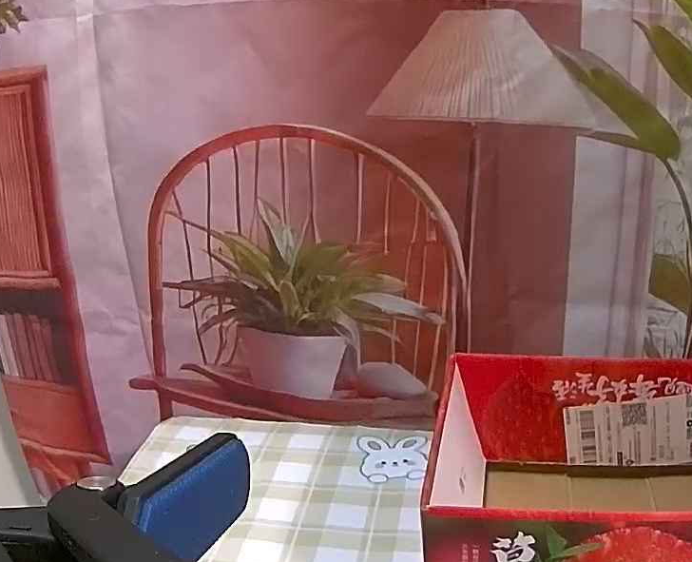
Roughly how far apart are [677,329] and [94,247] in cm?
73.4

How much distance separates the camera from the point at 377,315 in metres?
0.83

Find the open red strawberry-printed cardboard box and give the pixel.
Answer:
(613,501)

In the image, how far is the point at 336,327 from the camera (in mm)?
853

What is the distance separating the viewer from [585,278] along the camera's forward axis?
2.477ft

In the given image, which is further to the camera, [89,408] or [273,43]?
[89,408]

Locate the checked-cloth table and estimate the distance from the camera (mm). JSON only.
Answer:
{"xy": [318, 487], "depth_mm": 668}

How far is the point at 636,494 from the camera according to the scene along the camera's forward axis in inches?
23.61

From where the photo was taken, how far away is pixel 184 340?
922mm

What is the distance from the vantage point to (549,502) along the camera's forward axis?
607 mm

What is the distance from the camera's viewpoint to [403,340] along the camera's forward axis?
83.6 centimetres

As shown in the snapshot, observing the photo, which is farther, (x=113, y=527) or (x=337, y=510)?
(x=337, y=510)

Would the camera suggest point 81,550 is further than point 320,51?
No

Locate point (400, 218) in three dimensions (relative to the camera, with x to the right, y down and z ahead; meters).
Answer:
(0.060, -0.069, 0.788)

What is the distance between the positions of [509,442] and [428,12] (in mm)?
441

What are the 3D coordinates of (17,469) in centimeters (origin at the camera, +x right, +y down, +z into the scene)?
(-61.4, 33.8, 118.2)

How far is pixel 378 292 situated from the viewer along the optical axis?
82.4 cm

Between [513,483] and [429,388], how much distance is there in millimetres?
227

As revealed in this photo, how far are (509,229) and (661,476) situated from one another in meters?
0.31
